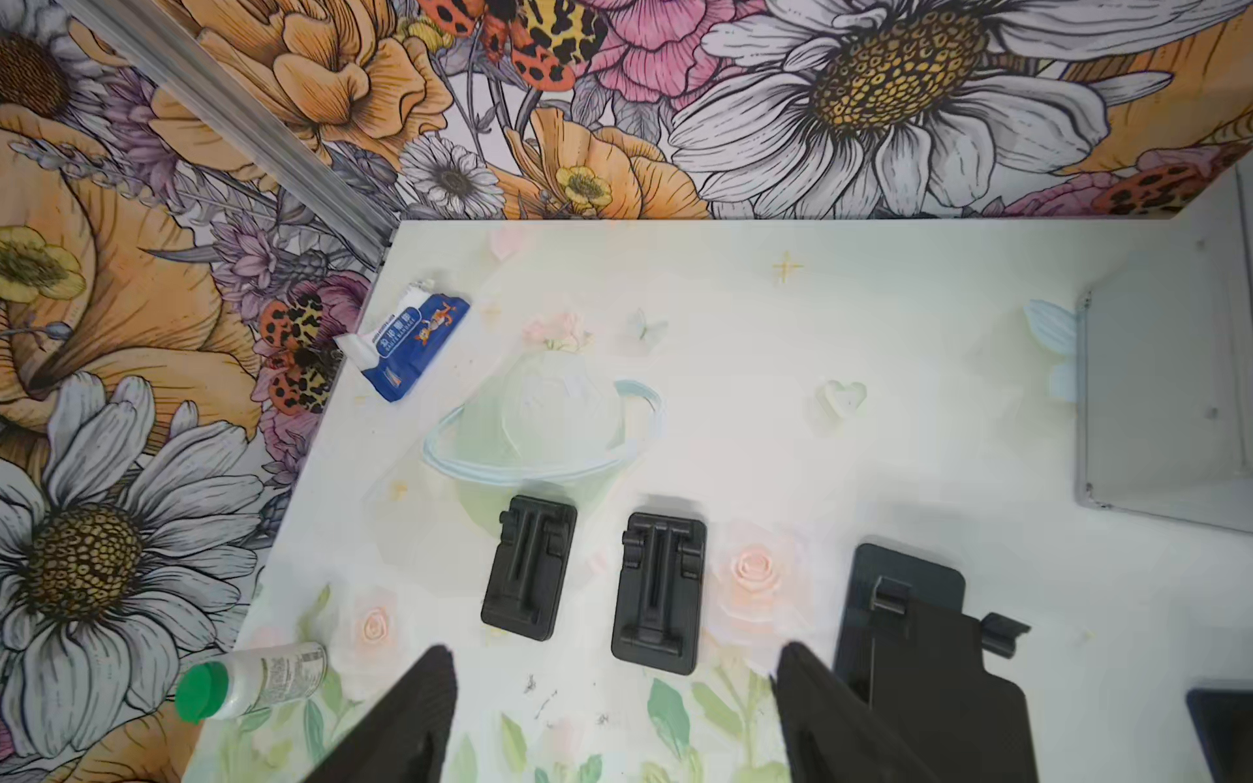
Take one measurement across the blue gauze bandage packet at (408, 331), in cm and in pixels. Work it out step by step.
Actual span: about 12.8 cm
Edges: (362, 373), (448, 296)
Span in the image = sqrt((448 - 362)^2 + (373 - 296)^2) = 115 px
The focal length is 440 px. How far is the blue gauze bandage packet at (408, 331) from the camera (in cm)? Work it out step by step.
Depth = focal length * actual span / span in the image = 440 * 12.8 / 115 = 49.0 cm
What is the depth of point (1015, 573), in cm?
31.3
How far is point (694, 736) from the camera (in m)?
0.341
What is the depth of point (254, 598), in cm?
50.1
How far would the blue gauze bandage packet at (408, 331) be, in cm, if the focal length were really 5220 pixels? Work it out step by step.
Depth = focal length * actual span / span in the image = 5220 * 12.8 / 115 = 581.0 cm
